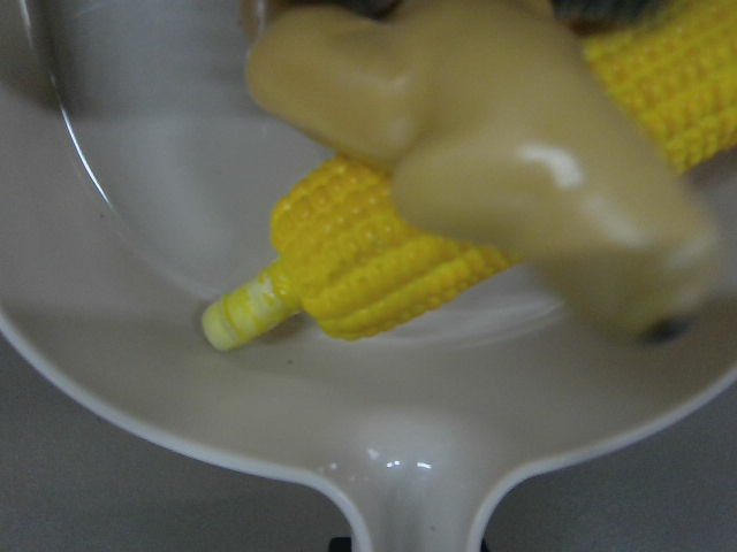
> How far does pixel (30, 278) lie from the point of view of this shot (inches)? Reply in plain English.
Along the camera's viewing axis, pixel (30, 278) is 5.4 inches out.
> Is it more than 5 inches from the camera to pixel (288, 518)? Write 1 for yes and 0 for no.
1
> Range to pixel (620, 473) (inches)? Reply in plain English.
Pixel (620, 473) sits 9.4 inches from the camera.
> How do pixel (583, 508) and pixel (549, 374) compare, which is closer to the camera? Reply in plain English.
For pixel (583, 508) versus pixel (549, 374), closer to the camera is pixel (549, 374).
